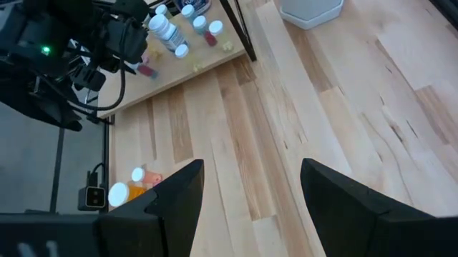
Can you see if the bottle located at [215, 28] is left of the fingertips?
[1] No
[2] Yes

[2]

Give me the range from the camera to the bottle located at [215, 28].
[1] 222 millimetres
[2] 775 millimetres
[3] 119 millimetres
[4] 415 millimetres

[4]

